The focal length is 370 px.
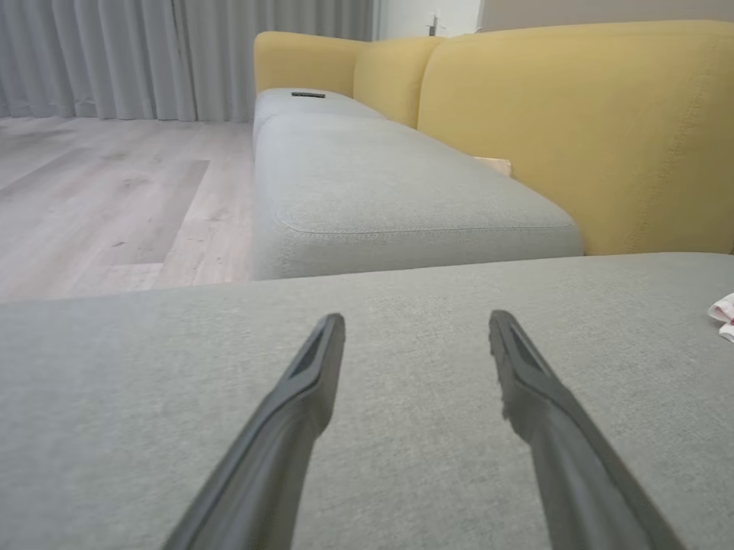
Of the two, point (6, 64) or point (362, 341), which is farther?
point (6, 64)

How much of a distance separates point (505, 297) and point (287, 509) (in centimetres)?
26.7

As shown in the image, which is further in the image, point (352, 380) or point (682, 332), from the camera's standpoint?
point (682, 332)

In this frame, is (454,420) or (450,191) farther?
(450,191)

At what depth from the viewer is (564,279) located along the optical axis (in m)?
0.338

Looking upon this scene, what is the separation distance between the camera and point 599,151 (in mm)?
653

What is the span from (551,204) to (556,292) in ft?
1.504

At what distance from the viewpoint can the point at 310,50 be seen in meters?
2.517

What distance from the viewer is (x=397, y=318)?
271mm

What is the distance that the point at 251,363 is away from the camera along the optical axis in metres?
0.223

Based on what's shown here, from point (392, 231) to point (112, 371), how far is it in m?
0.394

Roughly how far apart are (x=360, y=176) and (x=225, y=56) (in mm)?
3215

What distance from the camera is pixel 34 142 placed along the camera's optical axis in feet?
7.771

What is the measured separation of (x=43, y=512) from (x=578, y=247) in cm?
73.4

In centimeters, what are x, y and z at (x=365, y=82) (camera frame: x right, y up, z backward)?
(-0.2, 113.6, -225.6)

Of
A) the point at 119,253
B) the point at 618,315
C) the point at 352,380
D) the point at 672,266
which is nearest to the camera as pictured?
the point at 352,380

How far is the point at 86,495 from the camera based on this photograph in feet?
0.504

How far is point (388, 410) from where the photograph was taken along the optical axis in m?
0.190

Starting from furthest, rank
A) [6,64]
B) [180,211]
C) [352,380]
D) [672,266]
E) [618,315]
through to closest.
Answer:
[6,64]
[180,211]
[672,266]
[618,315]
[352,380]

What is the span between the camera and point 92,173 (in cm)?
188.1

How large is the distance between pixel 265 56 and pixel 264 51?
0.031 m

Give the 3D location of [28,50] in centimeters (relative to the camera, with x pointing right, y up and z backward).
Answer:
(-247.7, 165.2, -294.2)

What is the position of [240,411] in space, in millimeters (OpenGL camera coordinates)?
(-63, -68, -191)
